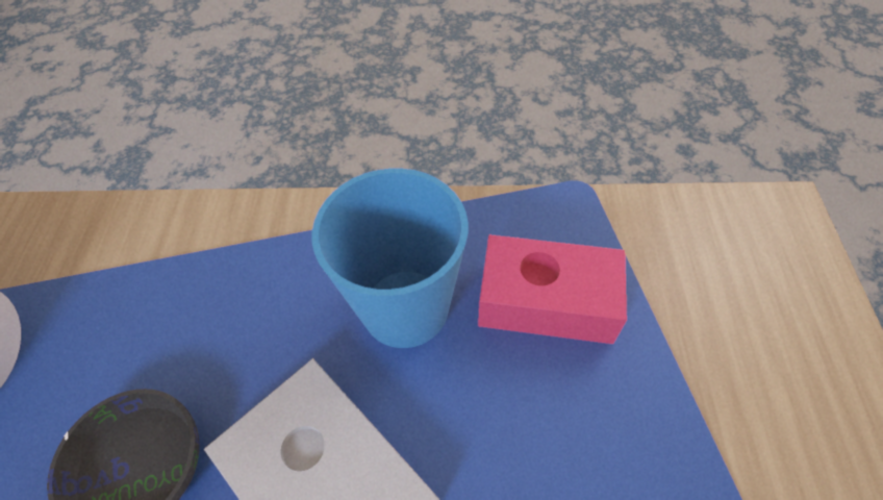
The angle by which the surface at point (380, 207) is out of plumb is 8°.
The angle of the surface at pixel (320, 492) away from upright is 90°.
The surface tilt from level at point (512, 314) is 90°.
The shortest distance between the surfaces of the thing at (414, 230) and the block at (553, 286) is 0.5 inches.
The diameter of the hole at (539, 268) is 0.8 inches.
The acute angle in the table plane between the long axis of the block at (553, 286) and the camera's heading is 78°.
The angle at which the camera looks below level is 57°.
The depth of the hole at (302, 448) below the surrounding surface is 0.2 inches.
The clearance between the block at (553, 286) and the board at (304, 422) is 3.0 inches.
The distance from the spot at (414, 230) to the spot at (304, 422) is 4.3 inches.
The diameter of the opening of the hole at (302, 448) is 0.8 inches.
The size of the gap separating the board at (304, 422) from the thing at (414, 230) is 1.2 inches.
